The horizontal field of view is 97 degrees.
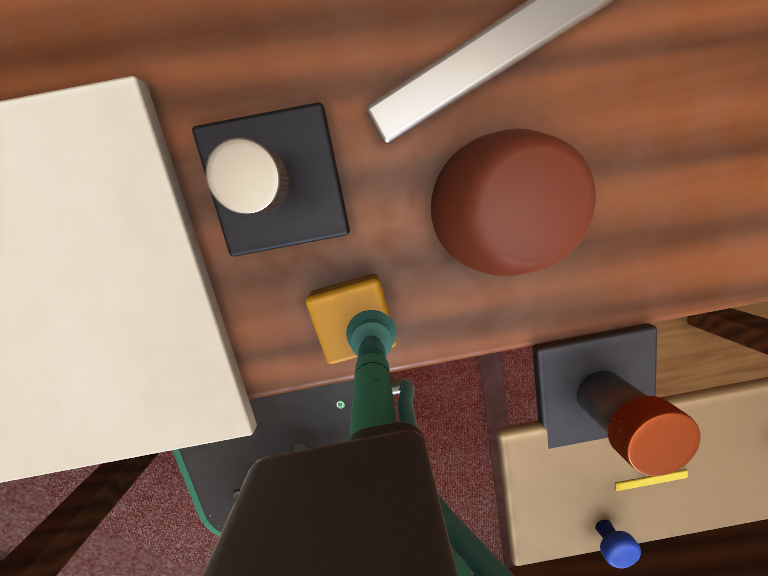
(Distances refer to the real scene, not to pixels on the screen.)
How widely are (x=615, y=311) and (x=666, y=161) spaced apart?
0.348ft

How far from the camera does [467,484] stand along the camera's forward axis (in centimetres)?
116.9

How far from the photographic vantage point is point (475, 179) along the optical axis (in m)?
0.17

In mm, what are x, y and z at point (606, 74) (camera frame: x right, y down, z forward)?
(139, -133, 212)

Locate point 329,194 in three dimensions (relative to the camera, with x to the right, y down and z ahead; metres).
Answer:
(-0.034, -0.058, 0.212)

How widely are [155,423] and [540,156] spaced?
0.30 meters

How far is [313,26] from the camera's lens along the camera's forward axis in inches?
7.81

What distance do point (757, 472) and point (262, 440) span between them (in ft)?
2.76

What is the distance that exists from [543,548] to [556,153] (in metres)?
0.32

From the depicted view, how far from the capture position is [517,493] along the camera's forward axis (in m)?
0.28

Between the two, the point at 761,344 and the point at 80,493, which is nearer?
the point at 80,493

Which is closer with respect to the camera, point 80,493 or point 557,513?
point 557,513

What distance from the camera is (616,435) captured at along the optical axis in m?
0.21

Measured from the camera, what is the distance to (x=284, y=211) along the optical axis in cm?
21.4

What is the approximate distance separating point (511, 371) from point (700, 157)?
0.93 m

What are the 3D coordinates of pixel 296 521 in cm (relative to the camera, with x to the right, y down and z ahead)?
(-1.2, 3.2, 4.6)

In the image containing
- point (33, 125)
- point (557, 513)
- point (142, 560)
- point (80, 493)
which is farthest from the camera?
point (142, 560)

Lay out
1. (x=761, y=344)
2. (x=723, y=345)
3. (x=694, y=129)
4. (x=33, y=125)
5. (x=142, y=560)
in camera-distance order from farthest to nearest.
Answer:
(x=142, y=560), (x=723, y=345), (x=761, y=344), (x=694, y=129), (x=33, y=125)

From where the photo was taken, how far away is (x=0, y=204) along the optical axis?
20.3 centimetres

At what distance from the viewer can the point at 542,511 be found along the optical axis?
0.28 metres

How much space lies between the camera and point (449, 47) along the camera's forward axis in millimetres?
204

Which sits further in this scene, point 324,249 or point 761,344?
point 761,344

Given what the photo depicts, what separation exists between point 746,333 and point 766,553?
68.2cm
